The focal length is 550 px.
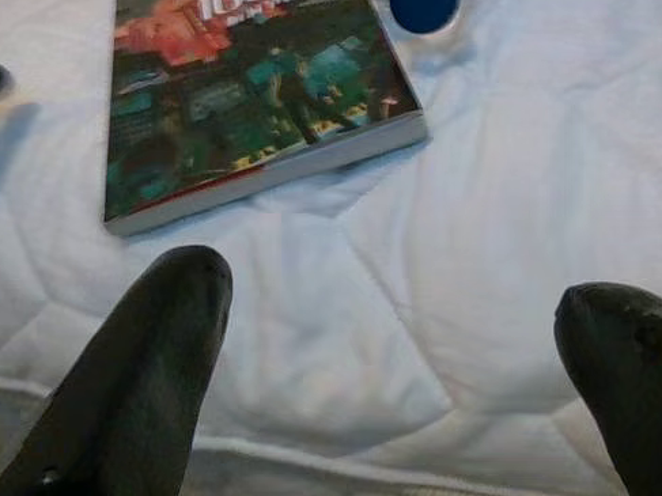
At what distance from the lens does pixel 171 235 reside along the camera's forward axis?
251 millimetres

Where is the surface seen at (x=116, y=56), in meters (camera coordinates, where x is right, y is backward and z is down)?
(-0.120, -0.312, -0.107)

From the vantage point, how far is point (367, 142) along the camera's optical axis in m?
0.233

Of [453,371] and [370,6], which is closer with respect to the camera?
[453,371]

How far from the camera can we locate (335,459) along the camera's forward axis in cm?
24.7

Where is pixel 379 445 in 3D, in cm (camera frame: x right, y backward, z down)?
(2.0, -23.1, 8.3)

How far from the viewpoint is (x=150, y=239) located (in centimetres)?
25.5

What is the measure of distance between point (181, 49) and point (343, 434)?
0.212 m

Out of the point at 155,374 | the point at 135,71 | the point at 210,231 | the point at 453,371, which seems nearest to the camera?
the point at 155,374

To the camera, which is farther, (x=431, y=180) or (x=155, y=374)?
(x=431, y=180)

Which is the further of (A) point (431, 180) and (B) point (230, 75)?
(B) point (230, 75)

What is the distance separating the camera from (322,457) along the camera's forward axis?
0.247 metres

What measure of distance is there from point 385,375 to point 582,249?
0.087m

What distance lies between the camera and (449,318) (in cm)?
20.8

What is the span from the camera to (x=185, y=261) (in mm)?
92

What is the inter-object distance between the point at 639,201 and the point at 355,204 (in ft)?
0.346

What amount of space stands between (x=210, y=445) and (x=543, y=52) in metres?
0.233

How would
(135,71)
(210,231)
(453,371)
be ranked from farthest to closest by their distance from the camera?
(135,71), (210,231), (453,371)

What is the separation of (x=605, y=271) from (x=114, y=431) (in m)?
0.176

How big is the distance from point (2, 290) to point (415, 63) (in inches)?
8.91

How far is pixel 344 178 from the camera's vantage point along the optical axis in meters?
0.235

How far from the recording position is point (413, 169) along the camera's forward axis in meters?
0.226

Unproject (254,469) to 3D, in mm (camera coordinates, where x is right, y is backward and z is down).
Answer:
(-39, -285, 114)
